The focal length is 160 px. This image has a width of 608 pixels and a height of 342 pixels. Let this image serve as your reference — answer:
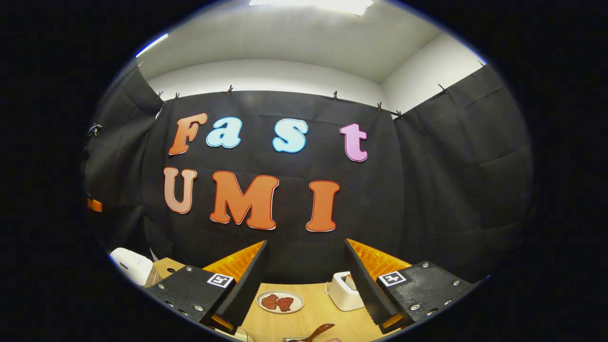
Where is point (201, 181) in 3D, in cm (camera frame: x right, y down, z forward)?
(-56.4, 4.3, 68.5)

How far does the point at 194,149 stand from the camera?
70.9 centimetres

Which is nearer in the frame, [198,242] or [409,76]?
[198,242]

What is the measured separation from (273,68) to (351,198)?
6.860 ft

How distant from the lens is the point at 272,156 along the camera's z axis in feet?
2.54

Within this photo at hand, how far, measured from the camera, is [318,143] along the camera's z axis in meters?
0.82

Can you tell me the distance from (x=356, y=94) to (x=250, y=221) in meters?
2.12

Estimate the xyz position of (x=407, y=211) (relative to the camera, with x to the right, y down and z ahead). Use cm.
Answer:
(63.6, 26.2, 76.9)

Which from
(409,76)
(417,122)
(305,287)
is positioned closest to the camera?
(305,287)

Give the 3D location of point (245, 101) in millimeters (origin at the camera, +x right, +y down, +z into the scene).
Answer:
(-386, -532, 823)

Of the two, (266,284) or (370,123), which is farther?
(370,123)

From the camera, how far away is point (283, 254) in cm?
66.6

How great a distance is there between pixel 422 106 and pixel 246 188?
1261 mm

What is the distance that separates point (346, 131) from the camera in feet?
2.84

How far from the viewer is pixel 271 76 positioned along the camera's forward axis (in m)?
1.54

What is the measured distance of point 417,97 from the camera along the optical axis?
46.50 inches

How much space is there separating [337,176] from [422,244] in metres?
0.70

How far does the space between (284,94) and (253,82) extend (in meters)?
1.00

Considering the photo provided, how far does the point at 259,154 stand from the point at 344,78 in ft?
6.61

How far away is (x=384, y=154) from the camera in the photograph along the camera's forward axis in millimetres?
877

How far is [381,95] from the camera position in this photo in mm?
1856

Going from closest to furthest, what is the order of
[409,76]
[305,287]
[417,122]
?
1. [305,287]
2. [417,122]
3. [409,76]

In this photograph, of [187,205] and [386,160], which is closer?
[187,205]
